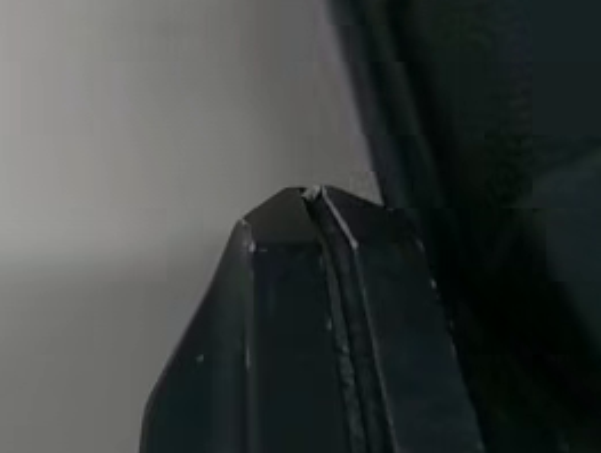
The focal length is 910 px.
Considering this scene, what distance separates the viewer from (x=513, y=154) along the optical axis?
76 millimetres

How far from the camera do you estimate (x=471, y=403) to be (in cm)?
6.5

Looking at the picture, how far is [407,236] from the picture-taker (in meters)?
0.08

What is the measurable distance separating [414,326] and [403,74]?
0.03 m

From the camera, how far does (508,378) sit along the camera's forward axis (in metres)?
0.07

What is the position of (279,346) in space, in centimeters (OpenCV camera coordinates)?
(-0.2, 0.9, 6.6)

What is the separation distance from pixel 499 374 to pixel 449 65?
0.03 metres

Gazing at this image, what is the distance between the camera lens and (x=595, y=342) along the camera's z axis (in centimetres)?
7.0

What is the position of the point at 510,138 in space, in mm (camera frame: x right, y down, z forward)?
(17, -7, 75)

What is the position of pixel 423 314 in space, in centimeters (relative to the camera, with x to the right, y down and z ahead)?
(0.9, 0.7, 6.9)

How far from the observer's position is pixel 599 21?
0.217 ft

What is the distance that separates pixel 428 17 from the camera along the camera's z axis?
0.09 metres

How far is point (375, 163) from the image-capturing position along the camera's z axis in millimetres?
96

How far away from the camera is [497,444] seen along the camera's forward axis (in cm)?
6.4
